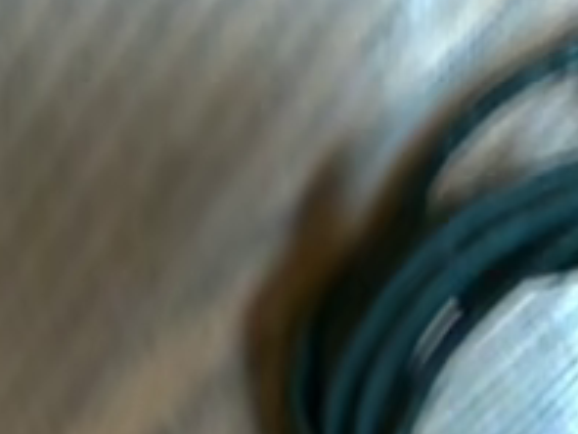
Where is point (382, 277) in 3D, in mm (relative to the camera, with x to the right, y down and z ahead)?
(15, 10, 154)

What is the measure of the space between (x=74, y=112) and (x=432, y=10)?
0.192 feet

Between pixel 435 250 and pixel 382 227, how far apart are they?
0.034 ft

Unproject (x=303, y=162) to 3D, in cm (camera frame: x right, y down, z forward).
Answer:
(0.2, -0.9, 15.5)

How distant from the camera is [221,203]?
15.5 centimetres

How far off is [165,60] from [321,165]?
0.030 m

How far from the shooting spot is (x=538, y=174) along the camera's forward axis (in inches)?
6.18

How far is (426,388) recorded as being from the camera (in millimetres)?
160

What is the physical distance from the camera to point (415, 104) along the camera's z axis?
0.505ft

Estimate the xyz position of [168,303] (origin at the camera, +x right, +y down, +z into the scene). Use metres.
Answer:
(-0.020, 0.014, 0.159)

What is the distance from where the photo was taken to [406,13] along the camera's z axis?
15.1cm

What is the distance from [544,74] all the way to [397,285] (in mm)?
41

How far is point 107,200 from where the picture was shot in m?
0.154

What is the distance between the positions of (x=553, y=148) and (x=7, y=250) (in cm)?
9.1

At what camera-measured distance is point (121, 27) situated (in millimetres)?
149

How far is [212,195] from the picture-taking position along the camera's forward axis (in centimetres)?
15.5

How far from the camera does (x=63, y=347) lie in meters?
0.159

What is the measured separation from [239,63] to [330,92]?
1.5cm
